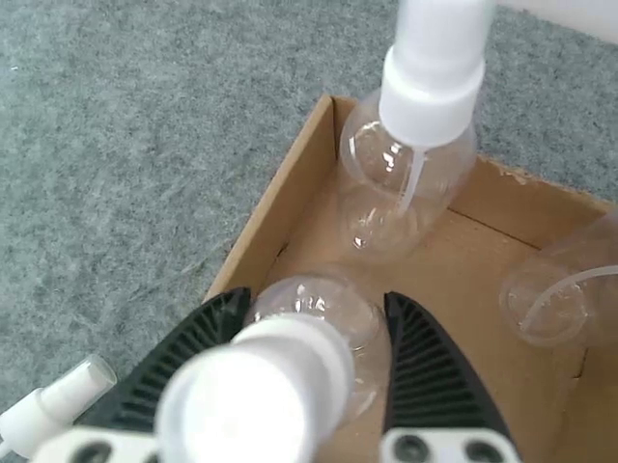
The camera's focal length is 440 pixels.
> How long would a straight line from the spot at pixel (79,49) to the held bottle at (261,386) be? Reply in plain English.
They're about 28.3 centimetres apart.
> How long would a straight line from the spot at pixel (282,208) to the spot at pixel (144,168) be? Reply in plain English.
They're about 9.5 centimetres apart.
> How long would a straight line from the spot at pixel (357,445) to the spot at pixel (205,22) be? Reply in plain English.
They're about 26.1 centimetres apart.
